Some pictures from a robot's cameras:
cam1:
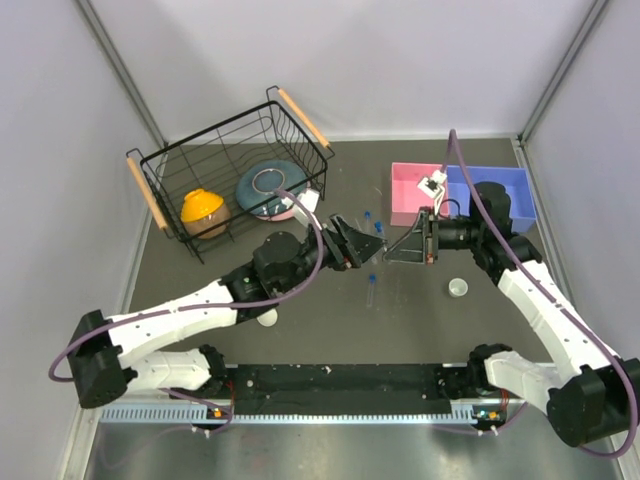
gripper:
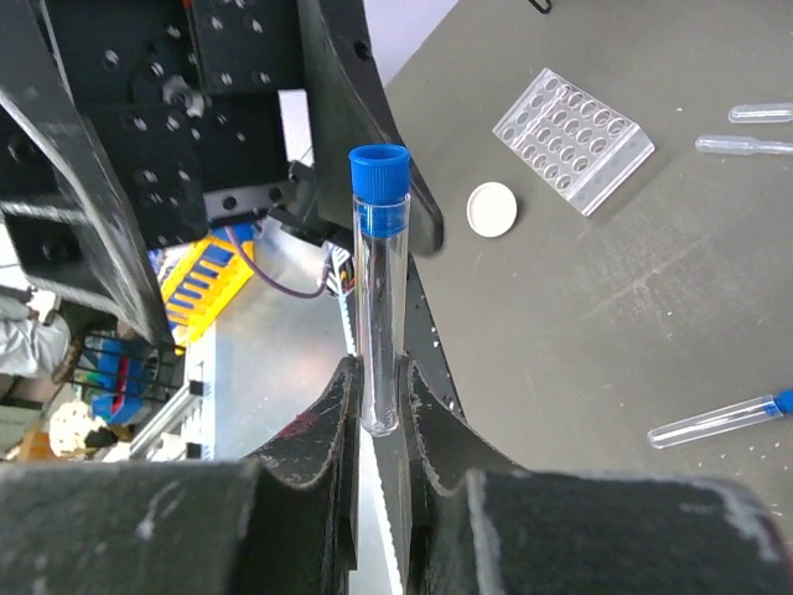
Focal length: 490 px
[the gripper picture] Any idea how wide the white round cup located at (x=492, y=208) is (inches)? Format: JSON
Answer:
{"result_in": 2.0}
